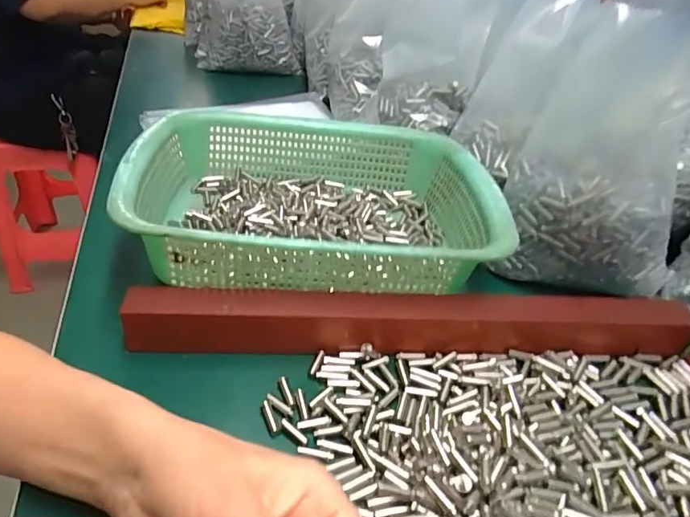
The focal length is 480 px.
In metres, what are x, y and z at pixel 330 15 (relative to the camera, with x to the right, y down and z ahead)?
(-0.024, -0.377, 0.731)

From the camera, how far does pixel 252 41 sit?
0.765 m

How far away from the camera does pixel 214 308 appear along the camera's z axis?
307 mm

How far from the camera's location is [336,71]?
657 mm

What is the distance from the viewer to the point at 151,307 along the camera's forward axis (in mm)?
300

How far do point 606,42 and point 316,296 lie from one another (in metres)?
0.265

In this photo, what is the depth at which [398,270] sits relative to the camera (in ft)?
1.349

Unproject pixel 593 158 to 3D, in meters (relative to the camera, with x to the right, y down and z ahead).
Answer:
(0.205, -0.084, 0.418)

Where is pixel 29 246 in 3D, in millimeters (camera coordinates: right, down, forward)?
(-918, -34, 1306)

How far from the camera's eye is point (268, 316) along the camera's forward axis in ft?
1.021

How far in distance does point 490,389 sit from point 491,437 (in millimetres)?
47

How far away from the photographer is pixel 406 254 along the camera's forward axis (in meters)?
0.322

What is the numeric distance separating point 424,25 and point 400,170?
172 mm

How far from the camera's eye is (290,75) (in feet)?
2.789

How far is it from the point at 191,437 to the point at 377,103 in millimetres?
444

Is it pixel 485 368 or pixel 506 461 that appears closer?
pixel 506 461

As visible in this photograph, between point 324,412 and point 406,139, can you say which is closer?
point 324,412

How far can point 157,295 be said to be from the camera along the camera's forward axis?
1.027 ft

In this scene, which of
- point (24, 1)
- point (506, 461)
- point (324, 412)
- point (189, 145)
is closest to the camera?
point (506, 461)

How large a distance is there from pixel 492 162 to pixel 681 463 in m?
0.276

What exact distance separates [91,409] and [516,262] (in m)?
0.332

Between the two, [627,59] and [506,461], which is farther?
[627,59]

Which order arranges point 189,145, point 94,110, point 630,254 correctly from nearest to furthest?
1. point 630,254
2. point 189,145
3. point 94,110
